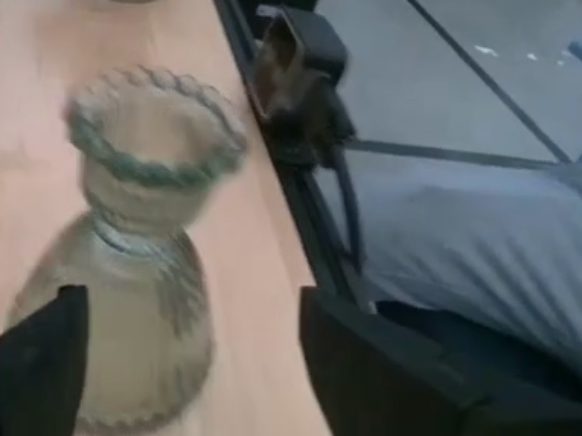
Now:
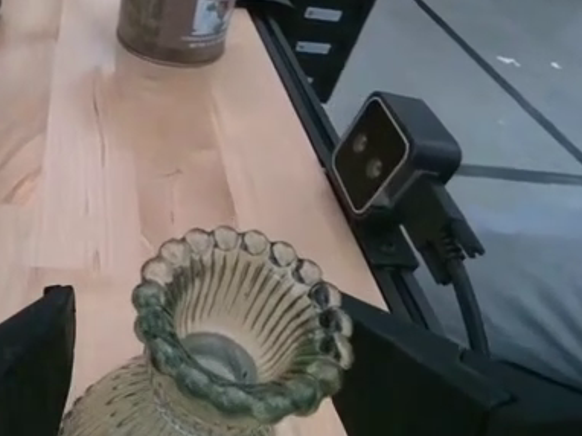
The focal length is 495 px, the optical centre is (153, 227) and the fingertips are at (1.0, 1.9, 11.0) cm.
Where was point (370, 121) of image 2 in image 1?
[276, 34]
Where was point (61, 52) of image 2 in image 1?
out of view
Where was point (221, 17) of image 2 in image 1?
out of view
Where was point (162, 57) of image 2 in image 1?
out of view
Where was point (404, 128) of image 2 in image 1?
[299, 33]
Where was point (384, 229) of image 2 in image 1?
[289, 133]
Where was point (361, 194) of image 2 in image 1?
[265, 97]
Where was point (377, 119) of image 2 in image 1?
[281, 32]
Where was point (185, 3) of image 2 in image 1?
out of view
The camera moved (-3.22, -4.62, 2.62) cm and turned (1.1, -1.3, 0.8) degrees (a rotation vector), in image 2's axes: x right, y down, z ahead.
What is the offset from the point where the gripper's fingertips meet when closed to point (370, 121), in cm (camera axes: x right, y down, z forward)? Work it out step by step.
In image 1: (276, 34)
Lens distortion: small
Without the rotation = (276, 34) rotated by (-1.1, 1.3, -0.8) degrees = (284, 42)
Disparity in x = 284 - 370 = -86 px
Pixels from centre = 284 - 153 = 131 px
Depth = (focal length * move right - pixels from centre * move ahead) / disparity = (495 * (-3.22) - 131 * 2.62) / (-86) = (-1593.9 - 343.22) / (-86) = -1937.12 / (-86) = 22.5 cm
Right of the camera = (x - centre x) * depth / focal length = (370 - 153) * 22.5 / 495 = 9.9 cm
Down from the camera = (y - centre y) * depth / focal length = (121 - 227) * 22.5 / 495 = -4.8 cm
From the fingertips = (right, down, depth) - fingertips = (9.9, -4.8, 22.5) - (1.0, 1.9, 11.0) = (8.9, -6.7, 11.5) cm
Would the fingertips close on that exact spot? no
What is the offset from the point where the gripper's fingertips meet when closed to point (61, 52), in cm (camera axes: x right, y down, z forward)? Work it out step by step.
In image 1: out of view, so can't triangulate
Estimated depth ≈ 31.5 cm
Right of the camera = (x - centre x) * depth / focal length = (61 - 153) * 31.5 / 495 = -5.9 cm
Down from the camera = (y - centre y) * depth / focal length = (52 - 227) * 31.5 / 495 = -11.1 cm
From the fingertips = (right, down, depth) - fingertips = (-5.9, -11.1, 31.5) - (1.0, 1.9, 11.0) = (-6.9, -13.0, 20.5) cm
Would the fingertips close on that exact spot? no
